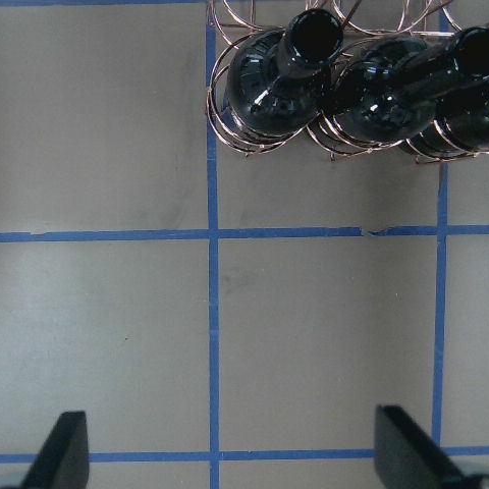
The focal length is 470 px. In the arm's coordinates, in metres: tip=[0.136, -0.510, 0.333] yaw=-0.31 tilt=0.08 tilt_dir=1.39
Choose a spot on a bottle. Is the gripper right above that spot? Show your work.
Bottle: at (284, 104)
Going straight down, the gripper lands at: (209, 295)
Error right in the picture ≈ 0.048 m
Error up in the picture ≈ 0.146 m
Picture right, in the arm's axes = (cos(yaw), sin(yaw)) = (cos(-0.31), sin(-0.31)) = (0.952, -0.305)
Picture up, in the arm's axes = (-sin(yaw), cos(yaw)) = (0.305, 0.952)
Move = error right × picture right + error up × picture up = 0.048 × (0.952, -0.305) + 0.146 × (0.305, 0.952) = (0.090, 0.124) m
Goal = tip + move = (0.136, -0.510) + (0.090, 0.124) = (0.226, -0.386) m
Distance to move = √(0.090² + 0.124²) = 0.153 m
Lined up (within 0.02 m)? 0.153 ≥ 0.02, so no
